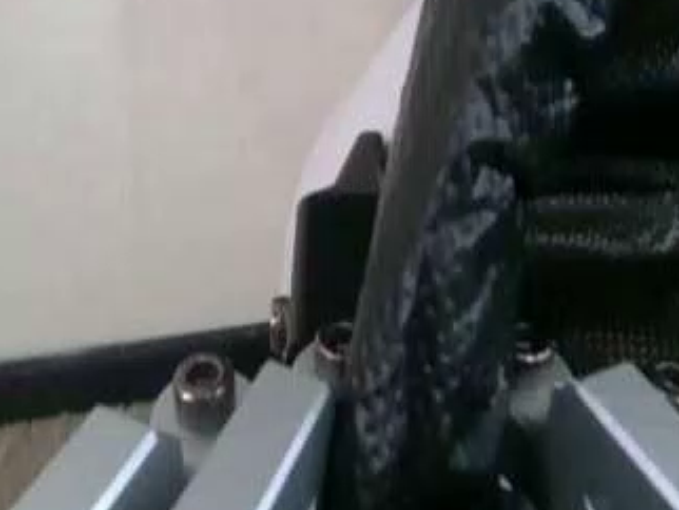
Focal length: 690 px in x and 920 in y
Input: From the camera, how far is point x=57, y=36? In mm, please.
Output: 399 millimeters
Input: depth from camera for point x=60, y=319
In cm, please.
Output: 51.7 centimeters
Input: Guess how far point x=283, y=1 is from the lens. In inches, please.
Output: 17.1 inches
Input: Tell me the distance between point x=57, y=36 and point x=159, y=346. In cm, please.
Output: 22.5 centimeters
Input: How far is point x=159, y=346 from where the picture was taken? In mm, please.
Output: 563 millimeters
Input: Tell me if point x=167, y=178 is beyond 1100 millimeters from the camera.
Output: nope
